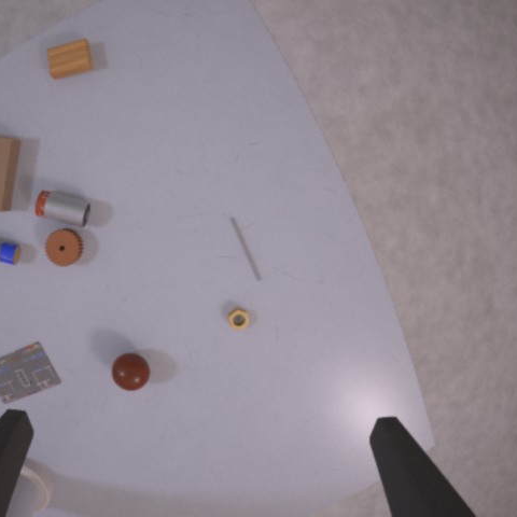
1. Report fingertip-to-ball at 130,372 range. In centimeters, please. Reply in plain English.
The ball at 130,372 is 28.4 cm away.
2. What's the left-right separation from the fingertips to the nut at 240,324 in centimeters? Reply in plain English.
Roughly 3.2 cm to the right.
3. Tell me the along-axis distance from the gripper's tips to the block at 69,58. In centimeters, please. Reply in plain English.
32.0 cm in the pointing direction.
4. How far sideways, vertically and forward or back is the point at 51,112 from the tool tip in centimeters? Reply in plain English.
16.1 cm to the left, 6.7 cm up and 32.0 cm forward.
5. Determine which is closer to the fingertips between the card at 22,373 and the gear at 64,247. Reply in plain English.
It's the gear that's closer.
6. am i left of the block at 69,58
nope
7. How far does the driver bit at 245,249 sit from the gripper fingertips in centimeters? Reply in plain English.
It's 30.2 cm.
